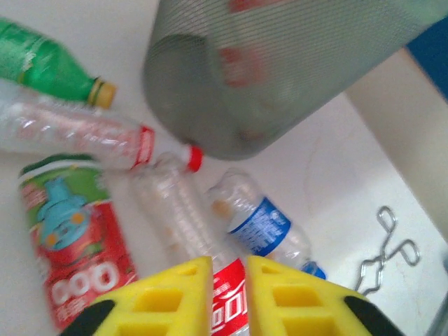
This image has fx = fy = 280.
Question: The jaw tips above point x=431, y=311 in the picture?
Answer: yes

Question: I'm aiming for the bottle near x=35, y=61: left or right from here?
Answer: left

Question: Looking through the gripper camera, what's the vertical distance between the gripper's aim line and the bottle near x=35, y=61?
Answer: 5.3 cm up

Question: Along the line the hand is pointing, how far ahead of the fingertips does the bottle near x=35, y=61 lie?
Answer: 18.2 cm

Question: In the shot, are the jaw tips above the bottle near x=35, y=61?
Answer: no

